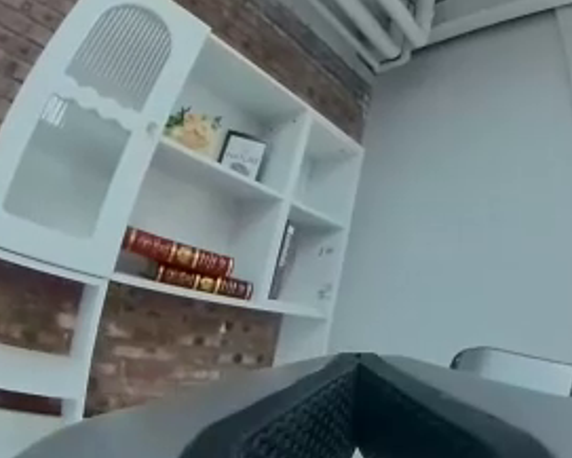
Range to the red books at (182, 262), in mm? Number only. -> 742
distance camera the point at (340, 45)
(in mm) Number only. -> 1498
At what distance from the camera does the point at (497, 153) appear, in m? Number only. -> 1.037
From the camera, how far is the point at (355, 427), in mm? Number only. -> 102
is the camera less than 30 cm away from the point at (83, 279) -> no
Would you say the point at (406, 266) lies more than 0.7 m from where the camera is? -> yes
